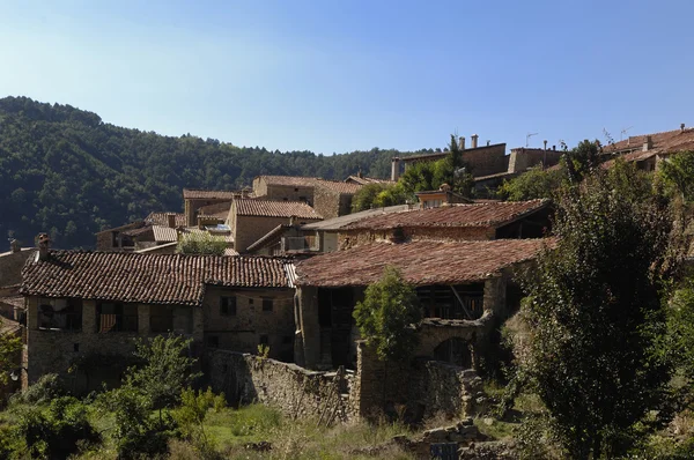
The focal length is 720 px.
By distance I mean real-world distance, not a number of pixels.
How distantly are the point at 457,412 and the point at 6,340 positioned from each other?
12676 mm

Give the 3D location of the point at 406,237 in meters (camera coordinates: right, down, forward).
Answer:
(2.47, 0.31, 29.91)

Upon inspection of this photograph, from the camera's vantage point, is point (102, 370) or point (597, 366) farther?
point (102, 370)

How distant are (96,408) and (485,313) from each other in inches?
447

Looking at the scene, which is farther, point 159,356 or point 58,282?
point 58,282

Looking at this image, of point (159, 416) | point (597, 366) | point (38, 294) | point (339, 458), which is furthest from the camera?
point (38, 294)

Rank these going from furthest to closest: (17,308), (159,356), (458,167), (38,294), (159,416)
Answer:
1. (458,167)
2. (17,308)
3. (38,294)
4. (159,356)
5. (159,416)

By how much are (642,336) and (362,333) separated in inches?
368

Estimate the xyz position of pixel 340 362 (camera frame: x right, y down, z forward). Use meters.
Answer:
(-0.23, 4.78, 26.03)

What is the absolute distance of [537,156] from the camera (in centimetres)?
4838

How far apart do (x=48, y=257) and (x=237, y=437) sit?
15.7 metres

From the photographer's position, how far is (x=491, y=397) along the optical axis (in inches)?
639

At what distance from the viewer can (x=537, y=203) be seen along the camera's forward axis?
25672 millimetres

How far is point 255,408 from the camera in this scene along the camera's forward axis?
21.8m

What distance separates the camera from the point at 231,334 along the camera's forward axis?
2859 cm

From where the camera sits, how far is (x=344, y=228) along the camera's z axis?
34594 mm

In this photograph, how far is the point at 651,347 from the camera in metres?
10.7

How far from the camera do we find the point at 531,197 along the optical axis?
120 ft

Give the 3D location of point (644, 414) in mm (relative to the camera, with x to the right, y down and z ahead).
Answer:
(4627, 2866, 11211)

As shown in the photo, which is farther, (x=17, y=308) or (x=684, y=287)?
(x=17, y=308)

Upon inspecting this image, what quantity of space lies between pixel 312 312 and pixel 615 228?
1616 centimetres

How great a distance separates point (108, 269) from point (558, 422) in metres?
22.3

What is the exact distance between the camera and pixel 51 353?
2741 centimetres
